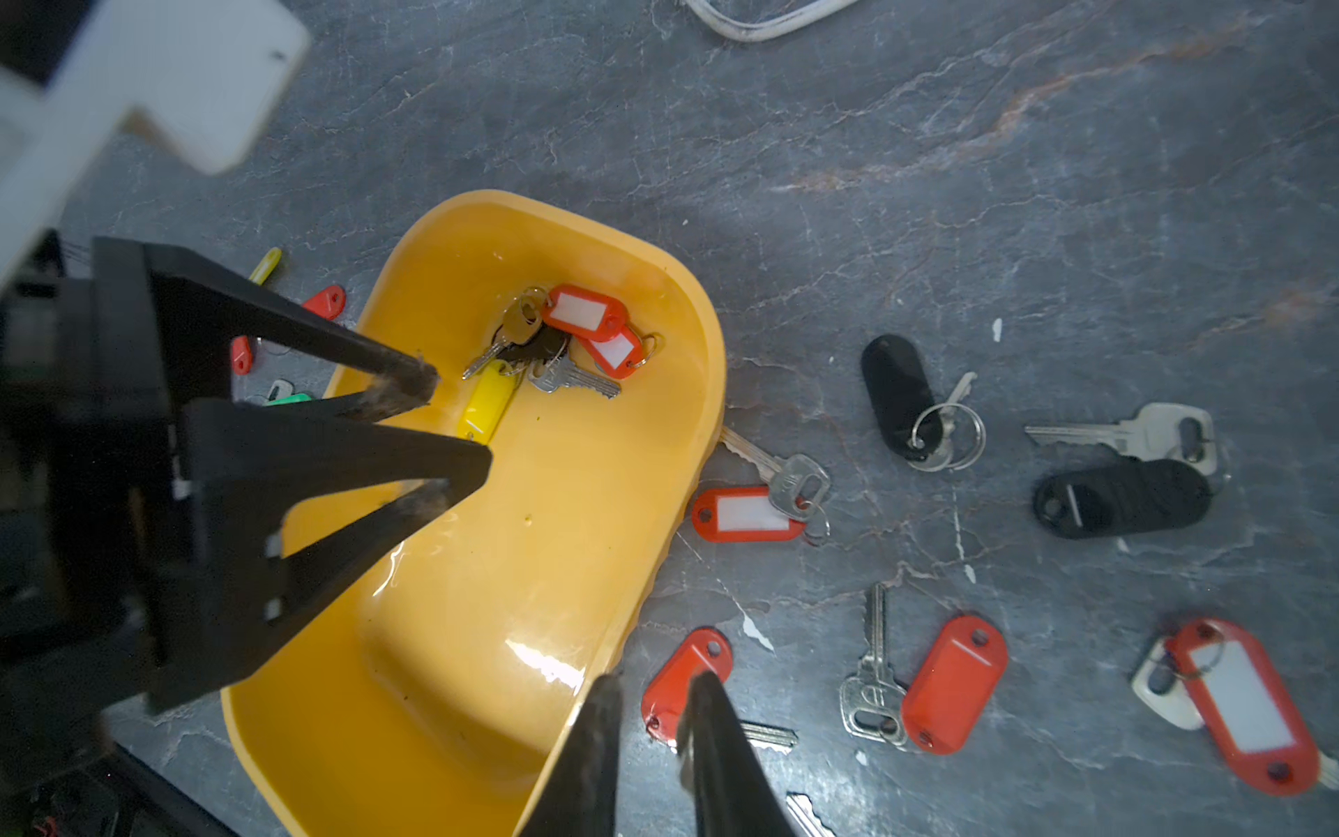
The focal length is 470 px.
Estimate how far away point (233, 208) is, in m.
0.362
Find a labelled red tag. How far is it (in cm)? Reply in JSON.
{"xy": [704, 652], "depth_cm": 20.3}
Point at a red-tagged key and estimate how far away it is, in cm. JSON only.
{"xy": [964, 667], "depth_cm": 17.2}
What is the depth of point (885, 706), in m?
0.180
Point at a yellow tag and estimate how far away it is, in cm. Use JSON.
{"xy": [495, 388], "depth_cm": 25.1}
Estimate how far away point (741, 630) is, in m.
0.201
